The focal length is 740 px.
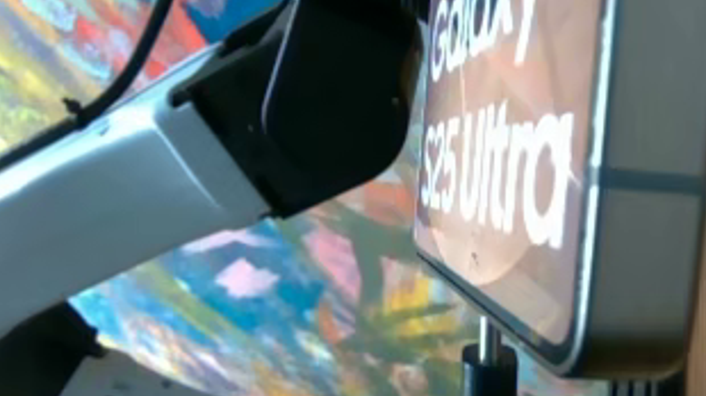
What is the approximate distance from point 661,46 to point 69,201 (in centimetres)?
26.3

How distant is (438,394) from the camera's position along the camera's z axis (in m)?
1.412

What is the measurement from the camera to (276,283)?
4.400 feet

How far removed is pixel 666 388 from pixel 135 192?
1.300ft

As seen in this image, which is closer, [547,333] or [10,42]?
[547,333]

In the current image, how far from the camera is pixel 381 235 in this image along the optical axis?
3.748ft

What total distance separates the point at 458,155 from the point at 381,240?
3.485 ft

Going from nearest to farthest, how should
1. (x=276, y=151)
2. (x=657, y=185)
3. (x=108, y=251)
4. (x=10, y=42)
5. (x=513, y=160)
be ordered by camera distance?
(x=657, y=185) < (x=513, y=160) < (x=276, y=151) < (x=108, y=251) < (x=10, y=42)

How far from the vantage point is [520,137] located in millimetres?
62

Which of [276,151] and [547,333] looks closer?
[547,333]

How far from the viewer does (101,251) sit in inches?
11.37

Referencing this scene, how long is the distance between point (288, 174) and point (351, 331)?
3.750 feet

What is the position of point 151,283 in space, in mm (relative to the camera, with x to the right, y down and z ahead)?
(-383, 168, 1493)

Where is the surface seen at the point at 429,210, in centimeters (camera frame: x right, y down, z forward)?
(1.2, 0.2, 11.5)

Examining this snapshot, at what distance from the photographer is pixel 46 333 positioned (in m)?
0.378

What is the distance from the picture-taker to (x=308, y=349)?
57.37 inches

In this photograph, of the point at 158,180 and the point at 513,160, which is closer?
the point at 513,160

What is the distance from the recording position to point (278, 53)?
0.233 m

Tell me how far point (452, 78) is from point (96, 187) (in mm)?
198

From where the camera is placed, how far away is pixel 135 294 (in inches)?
60.77

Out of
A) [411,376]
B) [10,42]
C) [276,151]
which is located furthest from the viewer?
[411,376]

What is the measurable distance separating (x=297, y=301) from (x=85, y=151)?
110.5 cm

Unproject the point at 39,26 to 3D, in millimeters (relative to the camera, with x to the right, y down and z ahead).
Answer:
(-408, -225, 1061)
